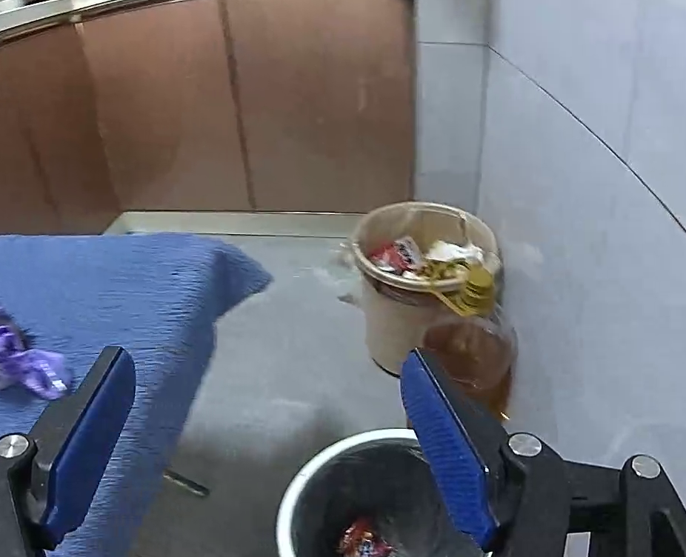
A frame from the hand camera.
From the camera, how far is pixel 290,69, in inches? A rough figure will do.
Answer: 41 in.
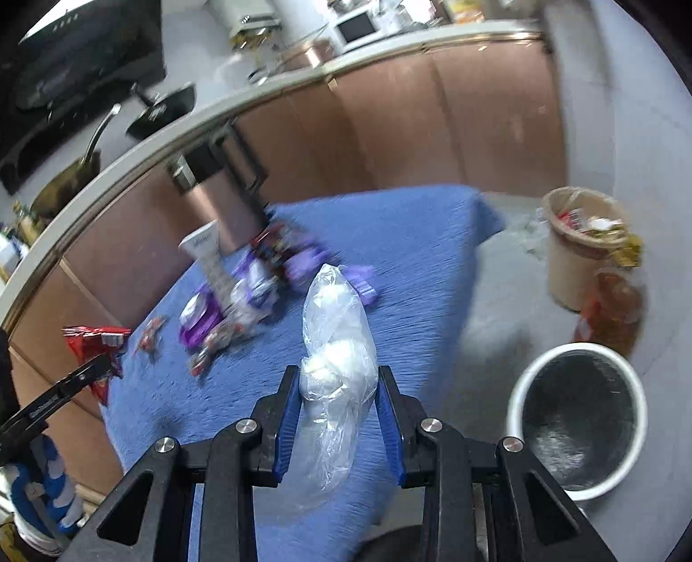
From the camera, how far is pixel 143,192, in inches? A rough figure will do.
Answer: 21 in.
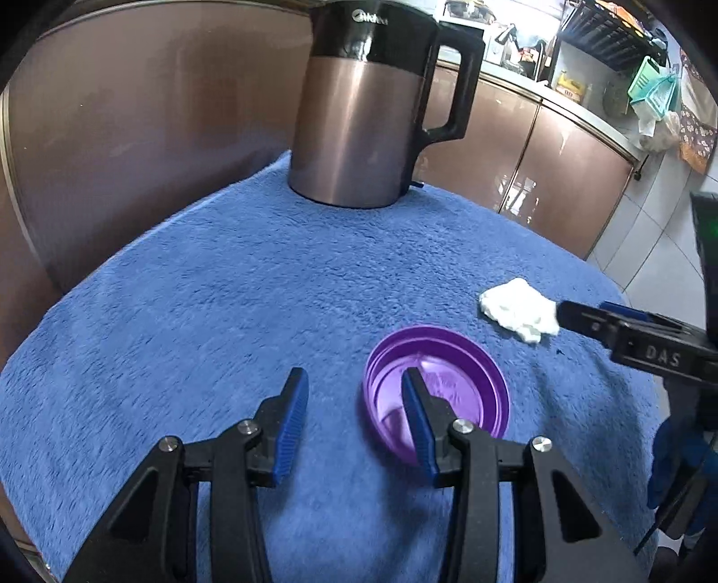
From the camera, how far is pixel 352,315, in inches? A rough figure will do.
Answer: 7 in.
